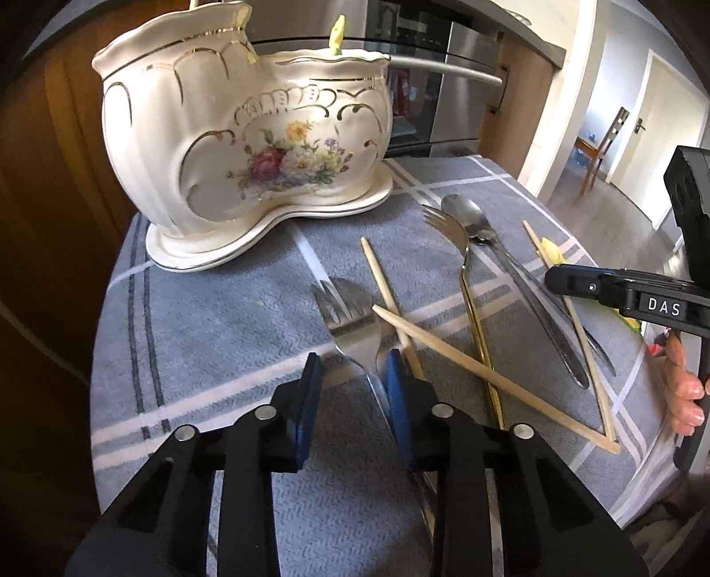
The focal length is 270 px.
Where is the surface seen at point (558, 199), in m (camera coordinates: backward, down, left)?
(-1.358, -0.616, -1.341)

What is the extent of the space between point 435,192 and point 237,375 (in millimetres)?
215

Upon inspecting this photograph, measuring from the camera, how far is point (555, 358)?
136 millimetres

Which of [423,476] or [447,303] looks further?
[447,303]

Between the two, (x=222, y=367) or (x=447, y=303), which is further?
(x=447, y=303)

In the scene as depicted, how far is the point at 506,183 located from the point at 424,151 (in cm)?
31.0

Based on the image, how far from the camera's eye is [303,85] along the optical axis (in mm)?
104

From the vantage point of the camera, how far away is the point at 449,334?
0.475ft

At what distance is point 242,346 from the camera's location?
5.18 inches

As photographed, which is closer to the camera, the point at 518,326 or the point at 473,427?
the point at 473,427

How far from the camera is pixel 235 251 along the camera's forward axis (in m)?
0.143

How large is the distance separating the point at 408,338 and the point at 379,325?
18 mm

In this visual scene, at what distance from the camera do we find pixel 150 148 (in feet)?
0.254

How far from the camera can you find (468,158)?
0.953ft

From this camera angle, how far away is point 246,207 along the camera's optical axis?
0.139 metres

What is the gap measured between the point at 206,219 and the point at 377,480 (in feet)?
0.491

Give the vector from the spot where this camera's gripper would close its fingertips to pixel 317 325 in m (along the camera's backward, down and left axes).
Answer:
(-0.013, -0.018, 0.020)

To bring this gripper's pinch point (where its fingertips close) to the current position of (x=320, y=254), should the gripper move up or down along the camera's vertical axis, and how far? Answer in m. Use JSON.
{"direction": "up", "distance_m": 0.060}

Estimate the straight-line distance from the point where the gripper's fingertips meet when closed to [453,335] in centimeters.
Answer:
5.8

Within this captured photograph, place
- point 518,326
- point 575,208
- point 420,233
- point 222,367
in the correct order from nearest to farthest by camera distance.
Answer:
point 222,367
point 518,326
point 420,233
point 575,208

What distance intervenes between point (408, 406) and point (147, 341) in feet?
0.483

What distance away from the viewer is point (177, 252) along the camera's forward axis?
0.455ft

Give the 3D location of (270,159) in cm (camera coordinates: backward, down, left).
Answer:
(-12.2, -6.8, 4.3)

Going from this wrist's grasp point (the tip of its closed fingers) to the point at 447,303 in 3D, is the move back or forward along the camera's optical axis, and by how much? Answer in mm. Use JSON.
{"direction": "forward", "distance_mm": 27}

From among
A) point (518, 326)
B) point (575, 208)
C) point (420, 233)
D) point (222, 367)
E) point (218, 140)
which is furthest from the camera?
point (575, 208)

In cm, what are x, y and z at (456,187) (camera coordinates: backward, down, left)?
(-24.1, -10.4, -9.9)

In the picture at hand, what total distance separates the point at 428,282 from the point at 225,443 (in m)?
0.141
